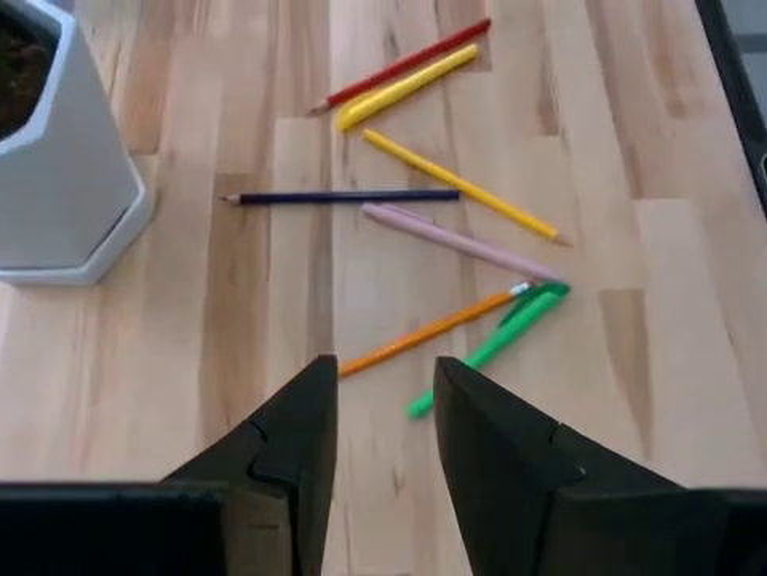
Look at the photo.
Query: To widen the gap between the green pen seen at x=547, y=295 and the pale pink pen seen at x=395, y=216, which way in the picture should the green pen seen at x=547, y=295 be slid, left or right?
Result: right
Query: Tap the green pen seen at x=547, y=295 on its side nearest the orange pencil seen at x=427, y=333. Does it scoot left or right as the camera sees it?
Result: right
